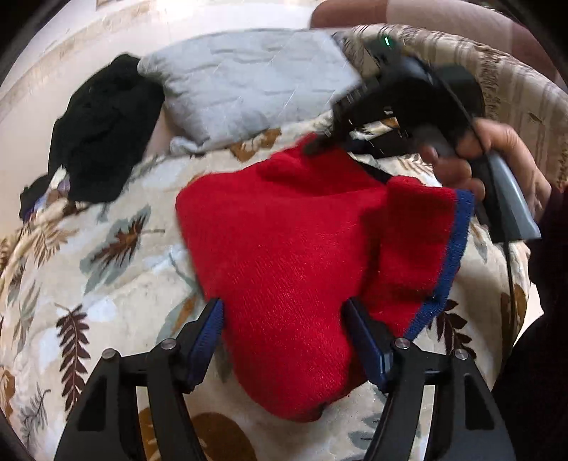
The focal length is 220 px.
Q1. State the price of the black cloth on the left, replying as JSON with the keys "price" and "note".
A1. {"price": null, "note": "The price of the black cloth can't be told from the photo."}

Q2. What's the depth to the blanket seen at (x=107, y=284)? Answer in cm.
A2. About 19.9 centimetres.

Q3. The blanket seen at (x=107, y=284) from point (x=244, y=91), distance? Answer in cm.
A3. It comes to 42.3 centimetres.

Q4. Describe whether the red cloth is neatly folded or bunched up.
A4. The red cloth is bunched up rather than neatly folded.

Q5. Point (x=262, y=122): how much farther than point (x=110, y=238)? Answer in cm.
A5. 13.9 centimetres.

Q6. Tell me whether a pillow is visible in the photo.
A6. Yes, there is a pillow toward the back.

